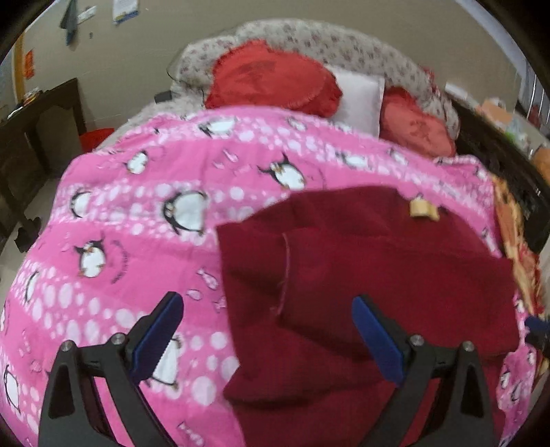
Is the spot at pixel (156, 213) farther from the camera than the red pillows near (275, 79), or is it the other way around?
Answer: the red pillows near (275, 79)
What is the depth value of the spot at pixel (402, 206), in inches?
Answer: approximately 7.7 in
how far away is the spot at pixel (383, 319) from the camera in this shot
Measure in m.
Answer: approximately 0.081 m
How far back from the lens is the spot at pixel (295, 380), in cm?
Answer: approximately 10.9 cm
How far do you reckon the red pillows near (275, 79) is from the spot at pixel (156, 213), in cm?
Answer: approximately 51.8 cm
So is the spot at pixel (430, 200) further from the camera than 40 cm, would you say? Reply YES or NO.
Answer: NO
